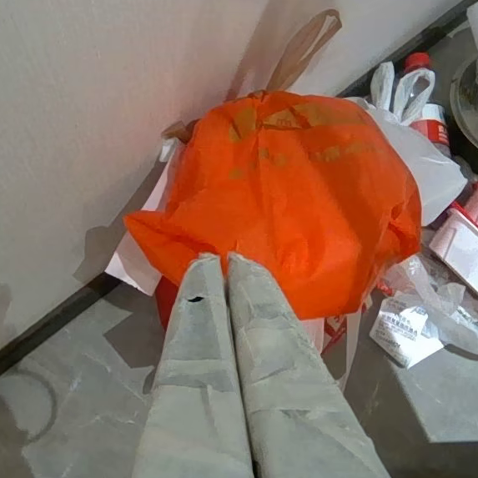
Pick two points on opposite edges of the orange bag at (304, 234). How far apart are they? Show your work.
Physical span ≈ 19.3 cm
Edge pixels: (196, 127), (365, 294)
Apparent span = √((365 − 196)² + (294 − 127)²) = 238 px
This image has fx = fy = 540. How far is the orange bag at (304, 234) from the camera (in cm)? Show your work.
Distance = focal length × physical span ÷ apparent span = 540 × 19.3 ÷ 238 = 43.8 cm
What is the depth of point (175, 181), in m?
0.466
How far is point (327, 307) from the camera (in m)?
0.422
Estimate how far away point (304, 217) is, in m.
0.407
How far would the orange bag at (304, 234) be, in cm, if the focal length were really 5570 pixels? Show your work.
Distance = focal length × physical span ÷ apparent span = 5570 × 19.3 ÷ 238 = 451.7 cm
